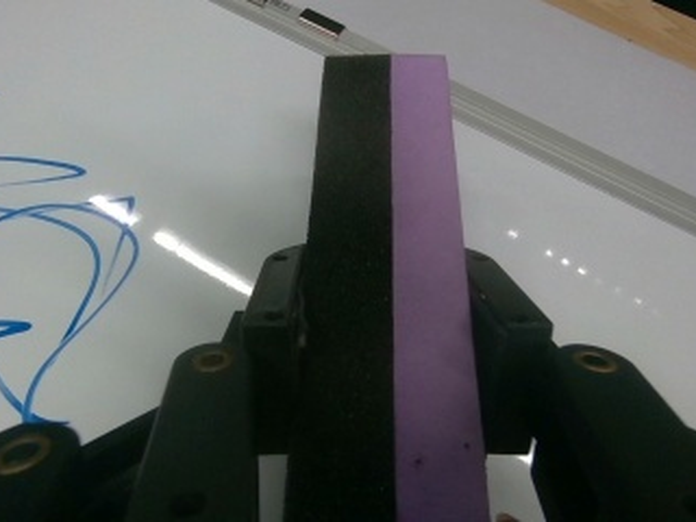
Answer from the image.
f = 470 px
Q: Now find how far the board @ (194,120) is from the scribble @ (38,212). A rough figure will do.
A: Roughly 6 cm.
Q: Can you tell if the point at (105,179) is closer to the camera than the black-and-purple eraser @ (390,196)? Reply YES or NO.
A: NO.
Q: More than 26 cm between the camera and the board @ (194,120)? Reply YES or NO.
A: NO.
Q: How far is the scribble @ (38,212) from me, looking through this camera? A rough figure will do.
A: Roughly 13 cm.
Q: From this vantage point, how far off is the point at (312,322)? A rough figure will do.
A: Roughly 9 cm.
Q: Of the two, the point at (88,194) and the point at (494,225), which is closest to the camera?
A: The point at (88,194).
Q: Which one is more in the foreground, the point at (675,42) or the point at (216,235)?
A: The point at (216,235).
